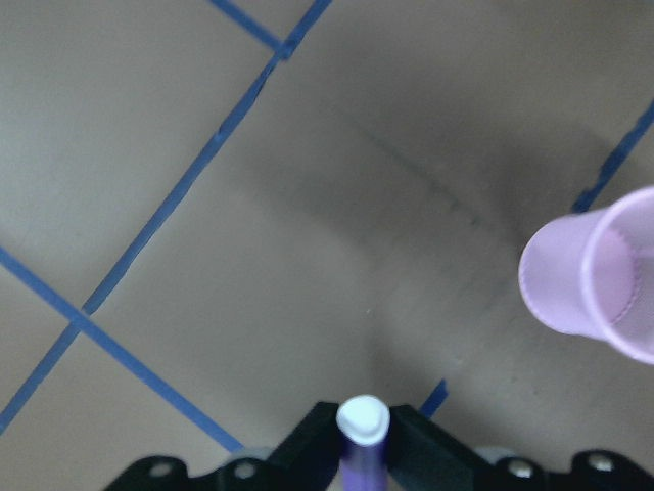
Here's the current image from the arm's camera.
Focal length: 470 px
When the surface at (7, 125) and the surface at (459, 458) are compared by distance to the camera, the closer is the surface at (459, 458).
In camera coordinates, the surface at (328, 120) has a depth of 13.7 inches.
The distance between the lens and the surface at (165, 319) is 13.7 inches.
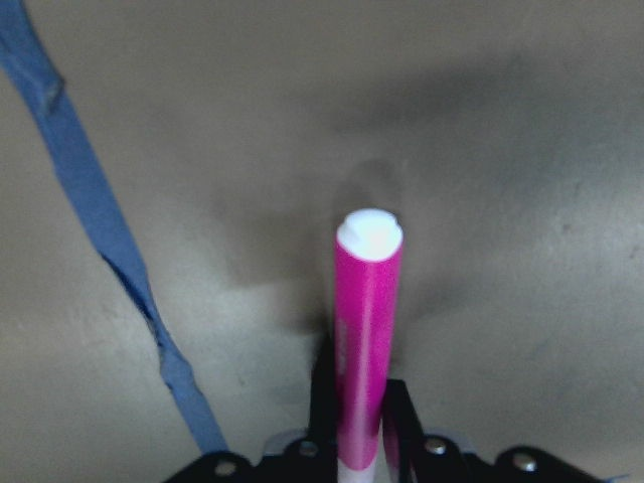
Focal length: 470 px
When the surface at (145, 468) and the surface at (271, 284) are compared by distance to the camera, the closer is the surface at (271, 284).
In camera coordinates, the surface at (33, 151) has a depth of 3.8 inches.
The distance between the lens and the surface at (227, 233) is 4.5 inches.
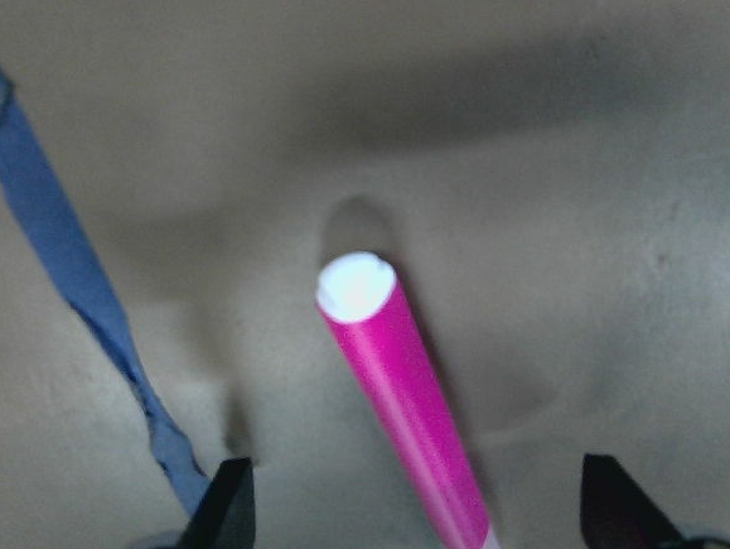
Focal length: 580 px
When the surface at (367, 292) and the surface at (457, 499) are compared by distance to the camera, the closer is the surface at (367, 292).
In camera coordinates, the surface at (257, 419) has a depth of 5.4 inches.
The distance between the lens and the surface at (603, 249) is 4.6 inches.
